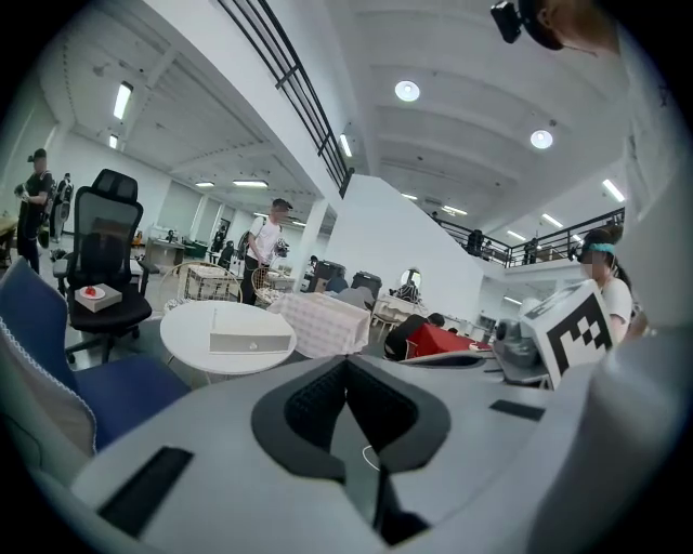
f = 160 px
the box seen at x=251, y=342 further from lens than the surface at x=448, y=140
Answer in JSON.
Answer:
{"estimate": false}
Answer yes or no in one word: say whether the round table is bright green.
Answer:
No
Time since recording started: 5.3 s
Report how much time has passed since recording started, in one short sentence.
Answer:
5.3 s have passed since recording started.
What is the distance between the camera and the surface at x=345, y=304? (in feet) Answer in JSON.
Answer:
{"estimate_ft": 5.4}
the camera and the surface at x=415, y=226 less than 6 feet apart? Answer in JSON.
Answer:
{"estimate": false}
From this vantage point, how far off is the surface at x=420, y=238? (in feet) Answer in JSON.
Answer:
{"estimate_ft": 12.1}
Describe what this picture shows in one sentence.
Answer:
A fisheye view over a black-jawed gripper shows a large white room with a round white table, a blue chair, a black office chair, covered tables and several people.
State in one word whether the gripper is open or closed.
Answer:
Open
